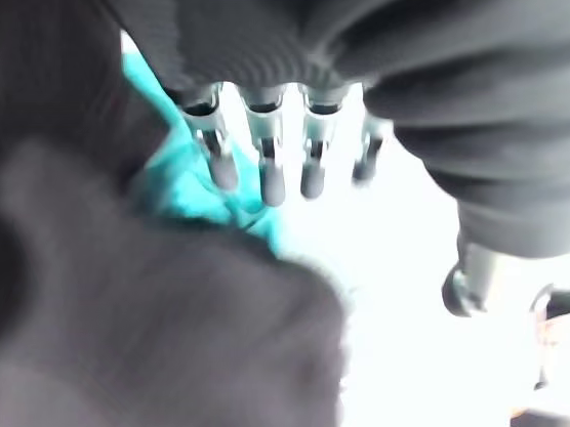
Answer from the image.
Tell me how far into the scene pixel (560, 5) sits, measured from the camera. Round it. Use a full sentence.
From the lens, pixel (560, 5) is about 5 centimeters away.
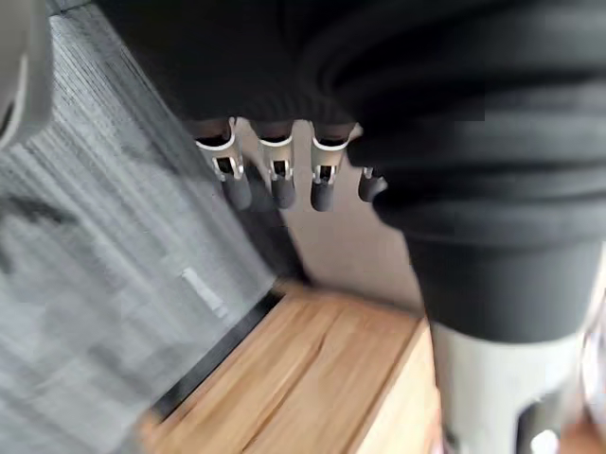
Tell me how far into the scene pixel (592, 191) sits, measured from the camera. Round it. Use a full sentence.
From the lens, pixel (592, 191) is about 5 centimeters away.
